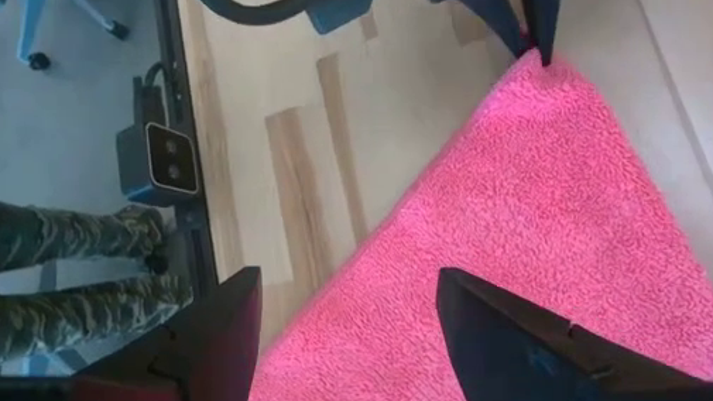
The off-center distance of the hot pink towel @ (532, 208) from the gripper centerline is 4 inches to the right.
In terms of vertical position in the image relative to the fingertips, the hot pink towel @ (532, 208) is further up.
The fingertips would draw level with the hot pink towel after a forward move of 5 inches.
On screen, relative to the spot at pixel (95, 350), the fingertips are higher.
